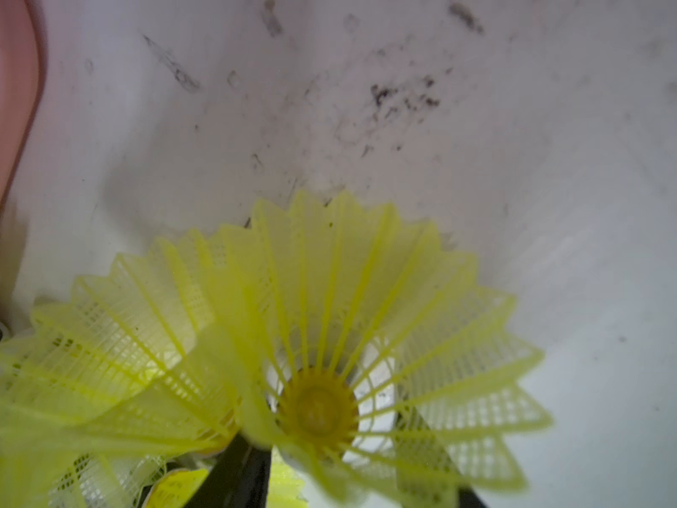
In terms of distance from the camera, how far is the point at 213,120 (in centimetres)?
8.5

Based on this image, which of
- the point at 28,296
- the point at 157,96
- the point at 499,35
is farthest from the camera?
the point at 28,296

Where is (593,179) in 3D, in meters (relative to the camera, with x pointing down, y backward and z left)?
(-0.017, -0.070, -0.061)

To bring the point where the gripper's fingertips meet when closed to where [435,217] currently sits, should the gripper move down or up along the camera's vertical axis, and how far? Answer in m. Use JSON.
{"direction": "up", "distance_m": 0.060}

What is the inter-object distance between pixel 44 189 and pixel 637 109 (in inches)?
7.29

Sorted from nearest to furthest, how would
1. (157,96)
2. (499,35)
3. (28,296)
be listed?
(499,35) → (157,96) → (28,296)

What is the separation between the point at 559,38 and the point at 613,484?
123 millimetres

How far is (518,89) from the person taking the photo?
2.68 inches

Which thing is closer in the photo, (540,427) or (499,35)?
(499,35)

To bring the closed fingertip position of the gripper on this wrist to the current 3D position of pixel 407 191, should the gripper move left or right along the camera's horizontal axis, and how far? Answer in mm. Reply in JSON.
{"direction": "right", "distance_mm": 22}

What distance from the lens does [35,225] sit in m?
0.113

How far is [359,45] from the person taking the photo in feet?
0.236

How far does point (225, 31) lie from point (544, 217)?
0.097 metres

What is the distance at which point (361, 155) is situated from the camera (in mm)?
80

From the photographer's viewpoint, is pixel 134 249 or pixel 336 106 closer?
pixel 336 106

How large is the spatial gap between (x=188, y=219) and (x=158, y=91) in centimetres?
3.8

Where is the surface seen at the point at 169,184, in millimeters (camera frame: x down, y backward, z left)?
(-22, -95, 58)

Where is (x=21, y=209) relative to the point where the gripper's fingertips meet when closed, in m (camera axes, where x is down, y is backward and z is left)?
(-0.067, -0.017, 0.128)

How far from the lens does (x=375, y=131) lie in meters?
0.077

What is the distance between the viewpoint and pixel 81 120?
0.308ft

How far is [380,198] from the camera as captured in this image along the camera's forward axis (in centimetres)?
8.2

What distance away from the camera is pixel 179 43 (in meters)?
0.080

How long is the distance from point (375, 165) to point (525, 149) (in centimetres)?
3.6

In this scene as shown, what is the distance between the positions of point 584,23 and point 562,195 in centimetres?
3.4

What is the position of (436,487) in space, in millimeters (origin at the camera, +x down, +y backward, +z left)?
(48, -63, -21)

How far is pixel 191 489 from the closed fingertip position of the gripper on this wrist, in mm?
77
